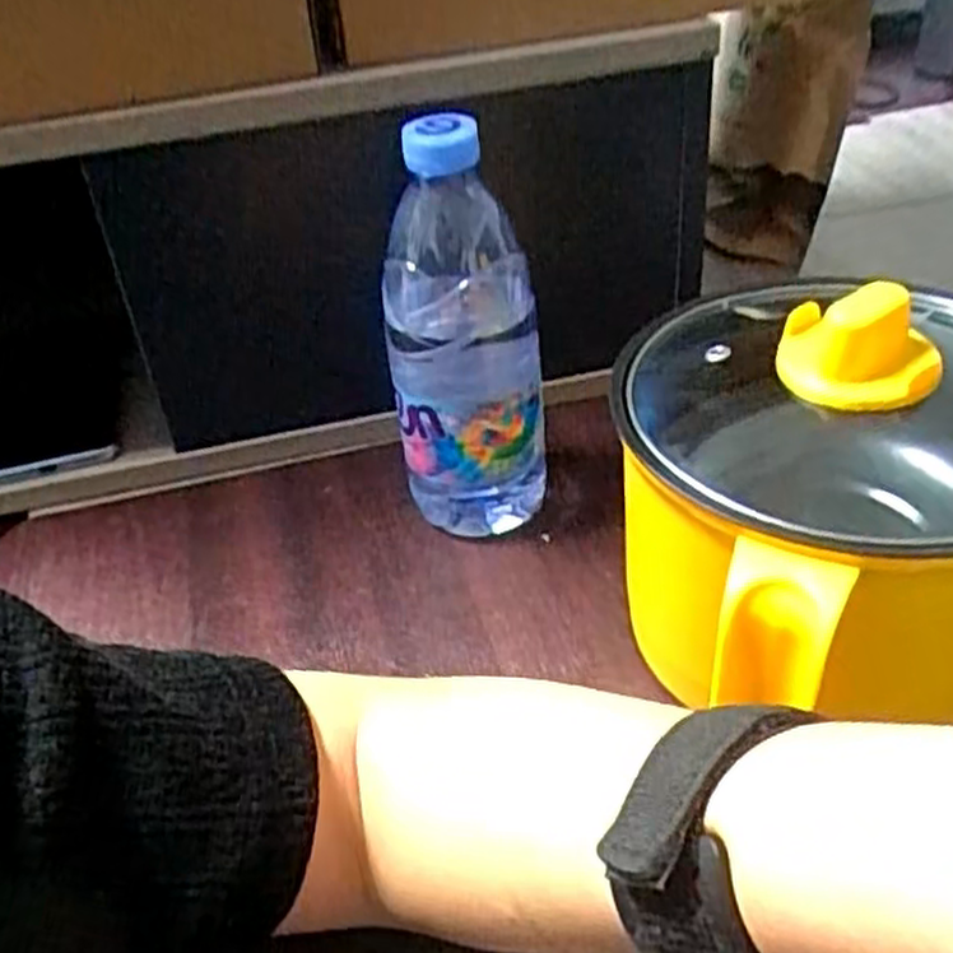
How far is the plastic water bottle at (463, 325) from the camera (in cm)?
47.3
